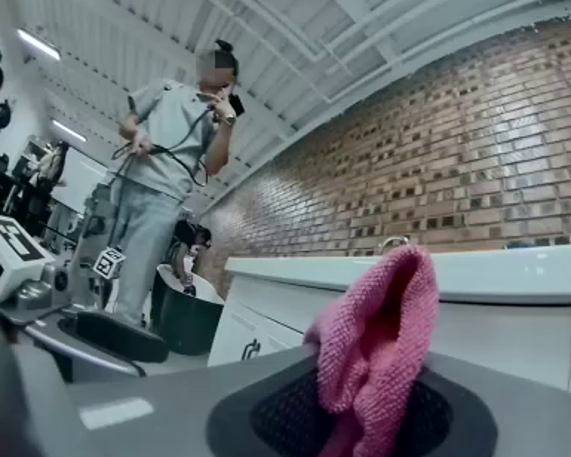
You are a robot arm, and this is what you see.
Q1. Please estimate how far the spot at [337, 242] lies from the cabinet seen at [531, 316]. Use a full sentence.
A1. A string stretched from the spot at [337, 242] to the cabinet seen at [531, 316] would measure 1084 mm.

Q2. Looking from the camera, how much further away is the spot at [281, 131] than the spot at [337, 242]? Use a full sentence.
A2. Seen from the camera, the spot at [281, 131] lies further off than the spot at [337, 242] by about 1571 mm.

Q3. What depth does the camera see the cabinet seen at [531, 316] at? Use a full sentence.
A3. The distance between the lens and the cabinet seen at [531, 316] is 122 mm.

Q4. The spot at [248, 106] — depth? Use a full sentence.
A4. In this image, the depth of the spot at [248, 106] is roughly 2640 mm.

Q5. Which of the spot at [485, 267] and the spot at [442, 66] is the camera farther from? Use a full sentence.
A5. As for the spot at [485, 267] and the spot at [442, 66], the farther away is the spot at [442, 66].

